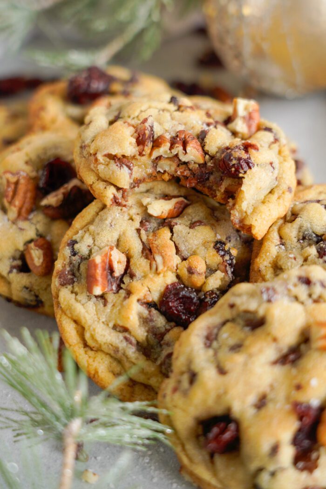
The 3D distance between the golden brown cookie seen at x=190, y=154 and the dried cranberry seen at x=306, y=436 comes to 10.2 centimetres.
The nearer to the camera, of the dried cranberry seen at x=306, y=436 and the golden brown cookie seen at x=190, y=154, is the dried cranberry.
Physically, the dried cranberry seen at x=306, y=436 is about 2.0 centimetres in length.
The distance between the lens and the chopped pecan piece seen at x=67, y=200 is 28.6 centimetres.
